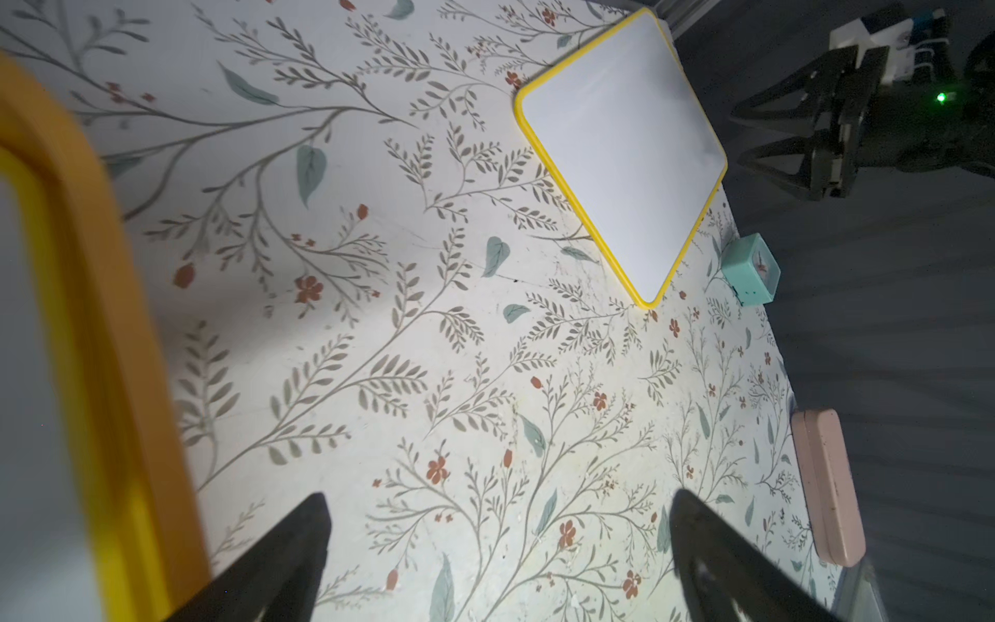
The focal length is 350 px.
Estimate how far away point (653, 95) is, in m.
0.392
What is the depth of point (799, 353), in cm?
48.7
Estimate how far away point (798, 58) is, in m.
0.399
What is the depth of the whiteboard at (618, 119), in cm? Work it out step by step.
Physical size ≈ 21.6 cm
Edges: (575, 52), (693, 235)
Apparent size = sqrt((693 - 575)^2 + (235 - 52)^2) = 218 px
Distance = focal length * physical size / apparent size = 350 * 21.6 / 218 = 34.7 cm
